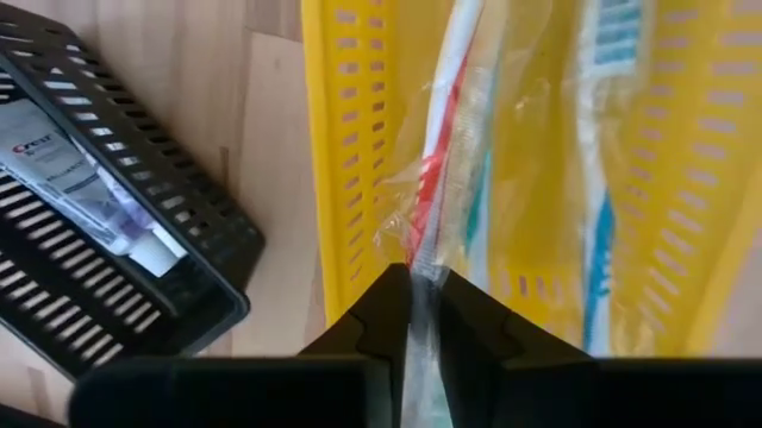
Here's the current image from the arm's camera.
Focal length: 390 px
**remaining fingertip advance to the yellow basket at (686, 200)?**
0.010 metres.

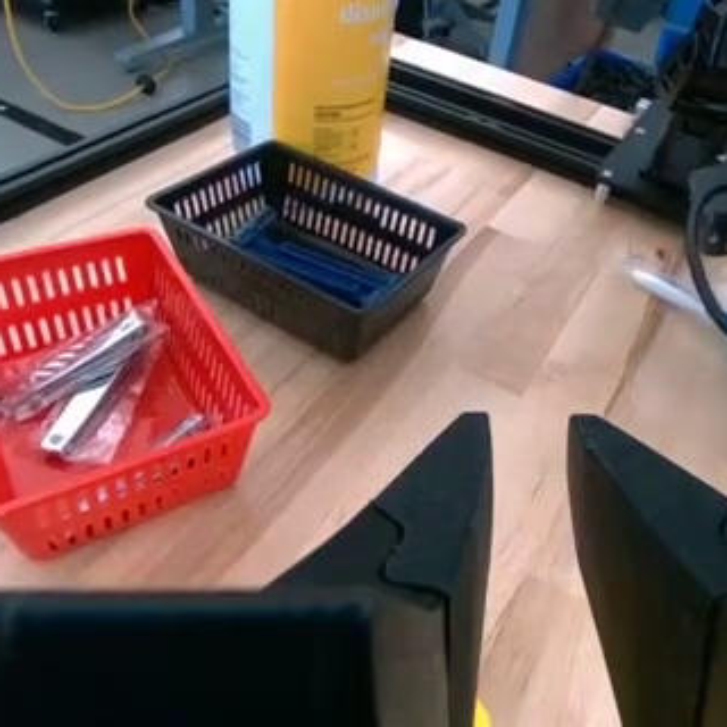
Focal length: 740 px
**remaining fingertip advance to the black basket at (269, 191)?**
0.399 metres.

